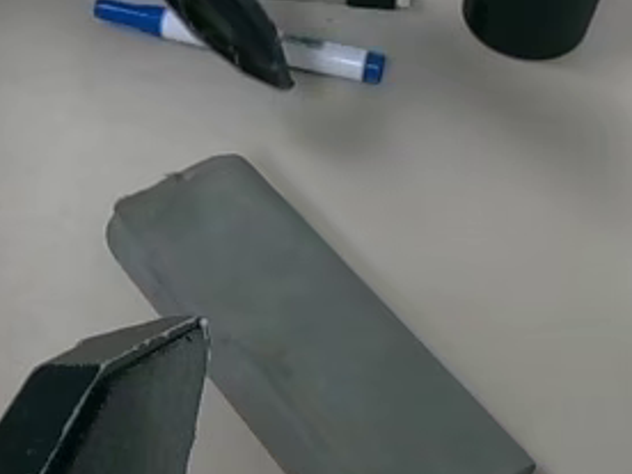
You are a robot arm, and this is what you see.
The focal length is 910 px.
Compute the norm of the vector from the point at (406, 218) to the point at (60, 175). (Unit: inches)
5.1 in.

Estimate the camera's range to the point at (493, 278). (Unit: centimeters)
32.1 cm.

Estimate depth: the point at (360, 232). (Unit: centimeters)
33.2 cm.

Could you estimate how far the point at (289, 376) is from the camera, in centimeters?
27.6 cm.

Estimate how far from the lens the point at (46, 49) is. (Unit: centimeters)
39.2 cm.

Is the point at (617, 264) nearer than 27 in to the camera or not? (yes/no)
Yes.

